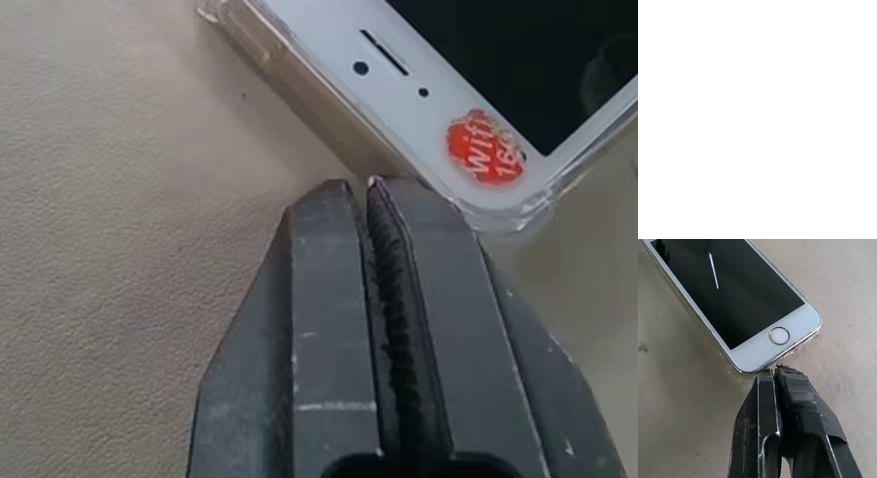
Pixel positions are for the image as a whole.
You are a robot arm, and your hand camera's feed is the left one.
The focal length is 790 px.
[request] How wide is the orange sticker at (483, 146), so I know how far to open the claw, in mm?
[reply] 11
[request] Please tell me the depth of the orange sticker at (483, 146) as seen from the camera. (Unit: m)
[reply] 0.106
